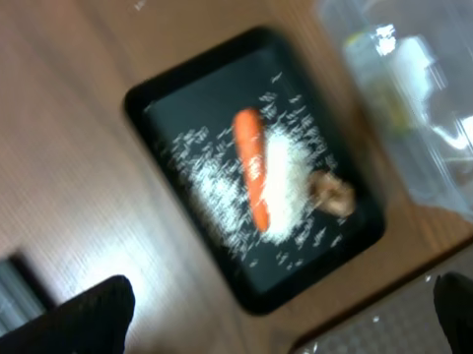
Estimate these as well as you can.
Q: how far do I still have to push forward to be even with the black tray @ (227,82)
A: Looks like 12.3 inches.
Q: Tell the distance of the fingers tips to the carrot @ (246,124).
A: That's about 10.8 inches.
Q: How far left or right should I steer the arm to line up with the black tray @ (227,82)?
A: It's 2.7 inches to the left.
